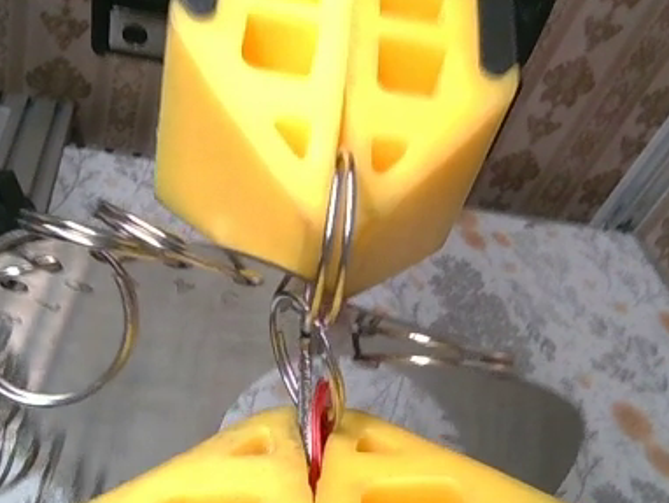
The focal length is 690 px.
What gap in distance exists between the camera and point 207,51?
0.287ft

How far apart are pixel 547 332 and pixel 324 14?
669 millimetres

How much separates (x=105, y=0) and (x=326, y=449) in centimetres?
11.5

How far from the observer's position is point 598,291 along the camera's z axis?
0.794 meters

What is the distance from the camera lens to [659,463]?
641 millimetres

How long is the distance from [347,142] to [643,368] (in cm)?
72.4

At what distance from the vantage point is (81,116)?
2.427ft

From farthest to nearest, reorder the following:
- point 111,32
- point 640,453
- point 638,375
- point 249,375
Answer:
point 638,375 > point 640,453 > point 249,375 > point 111,32

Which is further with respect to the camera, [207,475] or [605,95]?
[605,95]

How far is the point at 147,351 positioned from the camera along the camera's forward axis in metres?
0.541

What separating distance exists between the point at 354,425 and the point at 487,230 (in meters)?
0.745

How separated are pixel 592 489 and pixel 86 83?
0.623 meters

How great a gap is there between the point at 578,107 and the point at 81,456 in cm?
67.3

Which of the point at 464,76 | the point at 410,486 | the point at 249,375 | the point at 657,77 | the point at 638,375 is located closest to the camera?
the point at 410,486

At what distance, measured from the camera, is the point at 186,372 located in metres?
0.540

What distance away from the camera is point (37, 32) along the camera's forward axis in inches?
26.03

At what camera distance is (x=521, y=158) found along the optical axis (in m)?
0.881

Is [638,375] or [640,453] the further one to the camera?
[638,375]

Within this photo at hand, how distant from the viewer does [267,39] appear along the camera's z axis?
3.69 inches

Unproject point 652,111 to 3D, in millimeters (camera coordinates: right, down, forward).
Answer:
(396, -175, 855)

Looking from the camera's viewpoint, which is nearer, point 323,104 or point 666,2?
point 323,104

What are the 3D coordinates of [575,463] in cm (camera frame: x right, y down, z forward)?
(20.4, 17.9, 60.9)

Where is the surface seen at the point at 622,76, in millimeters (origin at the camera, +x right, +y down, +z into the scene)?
(342, -209, 810)
